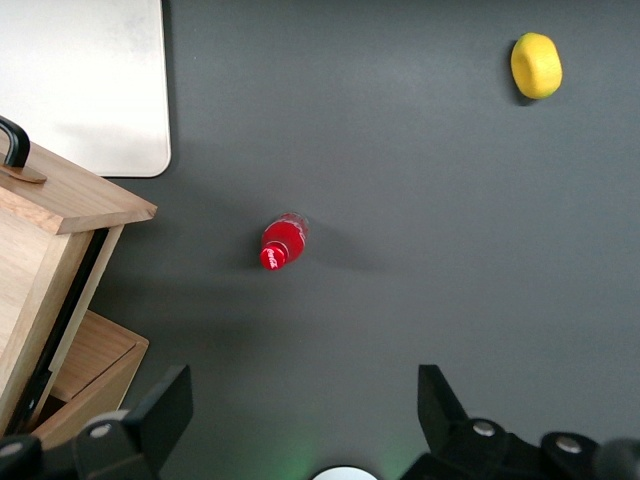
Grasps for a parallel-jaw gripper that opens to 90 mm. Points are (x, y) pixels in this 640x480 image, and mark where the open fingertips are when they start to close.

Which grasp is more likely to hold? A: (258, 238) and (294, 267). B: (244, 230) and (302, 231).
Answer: A

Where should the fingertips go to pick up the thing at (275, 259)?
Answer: [[248, 248], [305, 246]]

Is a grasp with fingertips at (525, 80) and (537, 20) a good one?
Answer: No

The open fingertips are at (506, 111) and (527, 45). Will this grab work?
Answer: No

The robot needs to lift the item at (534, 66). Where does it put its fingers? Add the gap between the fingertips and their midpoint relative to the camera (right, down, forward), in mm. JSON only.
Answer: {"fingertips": [[509, 92], [556, 40]], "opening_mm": 88, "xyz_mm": [285, -238, 522]}

